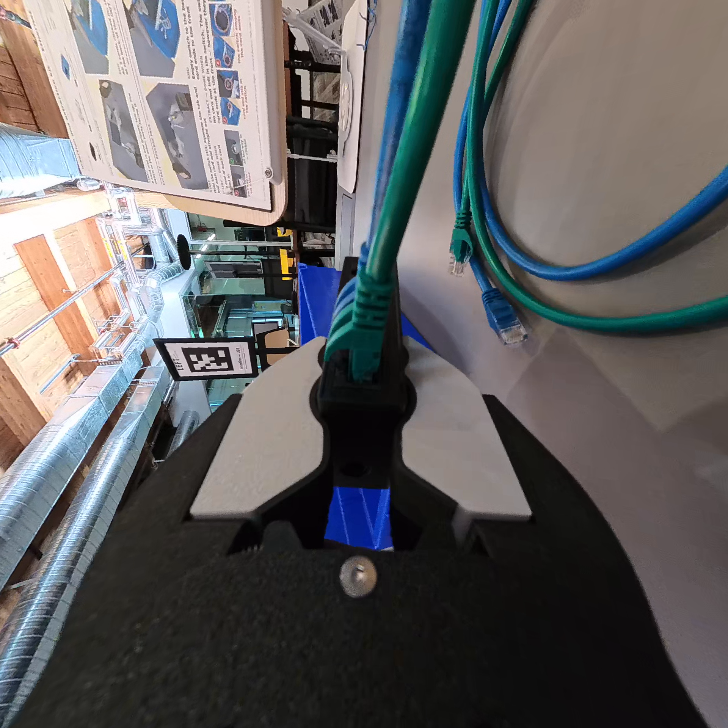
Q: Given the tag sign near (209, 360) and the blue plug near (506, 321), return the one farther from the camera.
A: the tag sign
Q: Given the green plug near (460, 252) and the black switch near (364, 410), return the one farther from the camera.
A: the green plug
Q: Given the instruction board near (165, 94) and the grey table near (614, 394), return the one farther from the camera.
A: the instruction board
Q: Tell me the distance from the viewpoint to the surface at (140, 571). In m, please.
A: about 0.053 metres
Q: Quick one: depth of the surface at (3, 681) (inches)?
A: about 80.3 inches
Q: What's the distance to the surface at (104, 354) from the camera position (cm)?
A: about 404.6 centimetres
